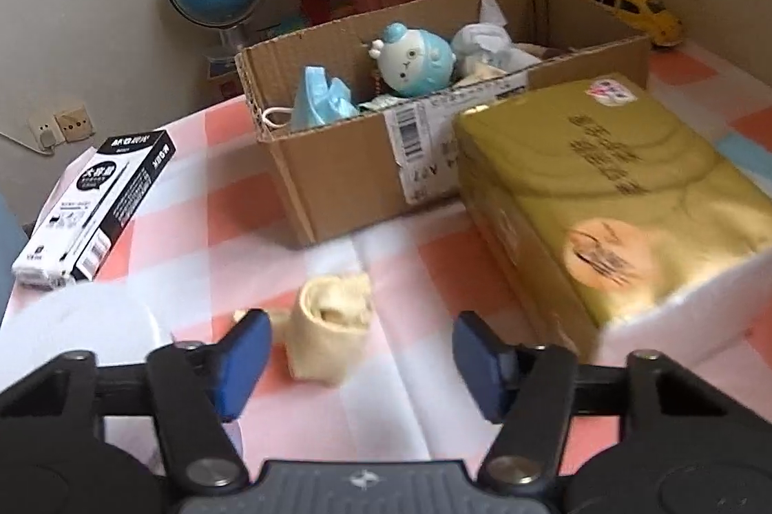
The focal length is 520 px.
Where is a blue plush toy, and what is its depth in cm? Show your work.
Pixel: (412, 58)
Edges: (369, 49), (451, 74)
Size in the image = √((451 - 369)² + (74 - 49)²) = 86 px
Actual size ≈ 5.6 cm
Distance from the camera = focal length · actual size / size in the image = 520 · 5.6 / 86 = 33.9 cm
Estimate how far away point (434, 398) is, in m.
0.191
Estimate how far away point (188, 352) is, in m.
0.097
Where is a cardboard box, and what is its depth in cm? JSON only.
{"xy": [348, 176], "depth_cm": 24.7}
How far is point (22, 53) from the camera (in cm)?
102.4
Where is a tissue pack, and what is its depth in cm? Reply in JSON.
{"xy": [627, 235], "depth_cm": 15.4}
